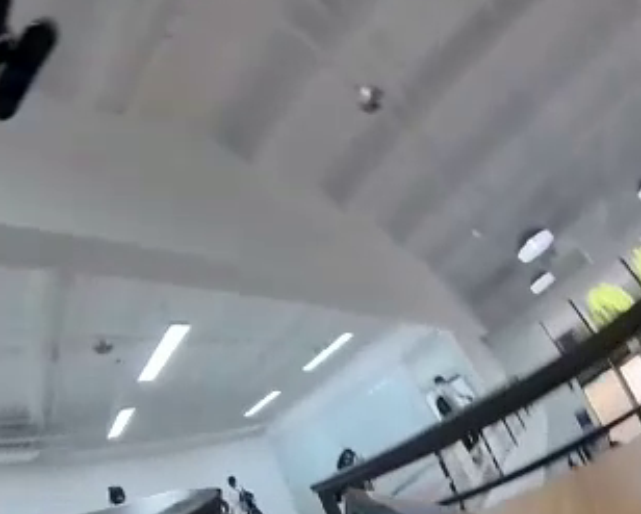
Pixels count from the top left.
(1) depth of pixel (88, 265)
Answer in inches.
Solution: About 46.8 in
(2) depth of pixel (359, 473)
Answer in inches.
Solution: About 40.9 in
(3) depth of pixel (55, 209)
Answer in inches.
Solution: About 42.8 in
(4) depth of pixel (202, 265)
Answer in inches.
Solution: About 62.3 in
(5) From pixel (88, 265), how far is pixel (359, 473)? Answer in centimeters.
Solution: About 146.4 cm
